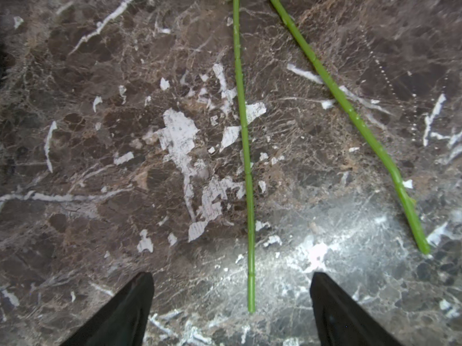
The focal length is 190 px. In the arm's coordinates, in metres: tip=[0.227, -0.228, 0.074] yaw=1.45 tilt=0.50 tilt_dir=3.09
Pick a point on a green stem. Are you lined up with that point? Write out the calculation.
Green stem: at (407, 202)
Where the gripper would land: (233, 241)
Offset right in the picture ≈ 0.123 m
Offset up in the picture ≈ 0.031 m
Picture right, in the arm's axes = (cos(yaw), sin(yaw)) = (cos(1.45), sin(1.45)) = (0.121, 0.993)
Picture up, in the arm's axes = (-sin(yaw), cos(yaw)) = (-0.993, 0.121)
Move = offset right * picture right + offset up * picture up = 0.123 * (0.121, 0.993) + 0.031 * (-0.993, 0.121) = (-0.016, 0.126) m
Goal = tip + move = (0.227, -0.228) + (-0.016, 0.126) = (0.211, -0.102) m
Distance to move = sqrt((-0.016)^2 + 0.126^2) = 0.127 m
Lined up (within 0.02 m)? 0.127 >= 0.02, so no
